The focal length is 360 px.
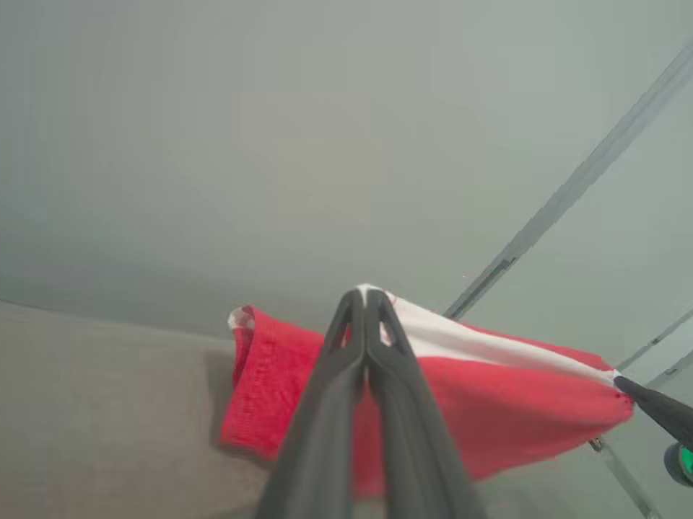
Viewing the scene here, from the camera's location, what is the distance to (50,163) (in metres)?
0.389

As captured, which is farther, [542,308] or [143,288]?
[542,308]

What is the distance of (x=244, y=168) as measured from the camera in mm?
446

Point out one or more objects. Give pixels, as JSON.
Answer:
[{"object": "garment", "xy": [500, 392]}]

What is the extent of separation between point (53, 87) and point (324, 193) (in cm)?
30.6

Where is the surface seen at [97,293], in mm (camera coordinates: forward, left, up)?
(501, 342, -46)

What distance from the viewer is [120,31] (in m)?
0.332

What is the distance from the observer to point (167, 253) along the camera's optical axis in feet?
1.611

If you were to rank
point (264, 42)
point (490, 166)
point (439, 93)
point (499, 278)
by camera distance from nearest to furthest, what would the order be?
point (264, 42), point (439, 93), point (490, 166), point (499, 278)

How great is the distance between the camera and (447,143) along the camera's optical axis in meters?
0.498

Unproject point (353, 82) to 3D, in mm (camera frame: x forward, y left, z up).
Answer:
(414, -7, 209)

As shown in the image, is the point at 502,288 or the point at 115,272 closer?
the point at 115,272

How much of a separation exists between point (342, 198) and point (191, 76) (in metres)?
0.232

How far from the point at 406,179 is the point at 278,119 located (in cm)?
20.0

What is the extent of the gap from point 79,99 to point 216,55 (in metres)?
0.145

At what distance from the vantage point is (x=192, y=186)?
0.444 m

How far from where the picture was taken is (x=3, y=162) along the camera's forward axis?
14.84 inches

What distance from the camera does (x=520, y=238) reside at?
65.5cm
